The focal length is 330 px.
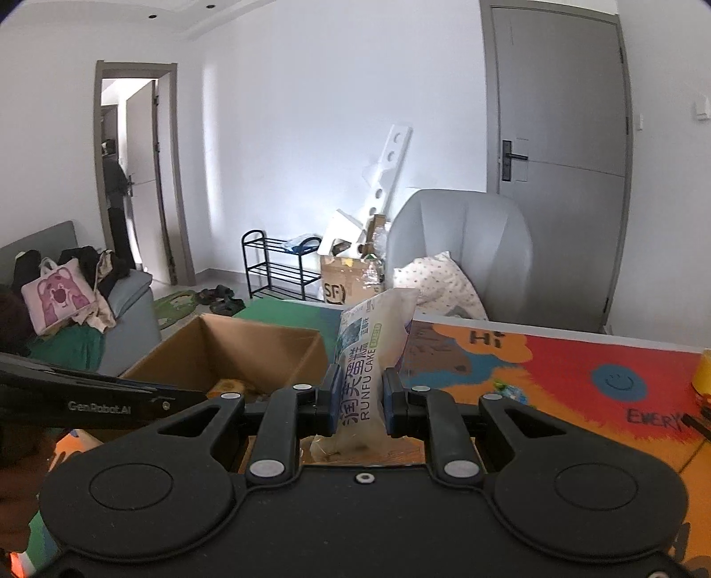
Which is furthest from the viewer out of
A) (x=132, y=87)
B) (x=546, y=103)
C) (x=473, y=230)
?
(x=132, y=87)

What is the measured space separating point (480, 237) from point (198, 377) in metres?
0.926

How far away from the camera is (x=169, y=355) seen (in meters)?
0.300

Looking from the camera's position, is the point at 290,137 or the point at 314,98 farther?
the point at 290,137

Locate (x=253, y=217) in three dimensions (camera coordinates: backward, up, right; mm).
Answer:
(-2467, 598, -884)

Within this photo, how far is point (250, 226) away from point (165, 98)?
144.6 centimetres

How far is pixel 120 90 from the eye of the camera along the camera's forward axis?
2.142 metres

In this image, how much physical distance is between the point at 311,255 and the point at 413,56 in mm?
1417

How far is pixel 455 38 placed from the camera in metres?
1.452

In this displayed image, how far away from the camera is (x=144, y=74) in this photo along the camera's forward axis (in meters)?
1.866

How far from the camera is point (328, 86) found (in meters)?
1.854

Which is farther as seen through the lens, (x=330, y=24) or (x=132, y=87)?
(x=132, y=87)

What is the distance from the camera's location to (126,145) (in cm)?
250.3

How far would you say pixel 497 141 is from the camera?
1616mm

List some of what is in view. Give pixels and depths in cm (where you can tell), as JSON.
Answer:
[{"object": "grey chair", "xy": [462, 249], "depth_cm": 106.1}, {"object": "box", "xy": [249, 347], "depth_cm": 34.4}, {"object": "yellow tape roll", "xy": [702, 374]}, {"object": "long white cake packet", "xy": [369, 351], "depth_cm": 13.5}]

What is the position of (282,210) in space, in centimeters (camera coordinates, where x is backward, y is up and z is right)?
(-232.5, 60.7, -60.6)

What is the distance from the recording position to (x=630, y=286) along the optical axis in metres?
1.355

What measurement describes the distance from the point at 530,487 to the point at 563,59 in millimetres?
2096
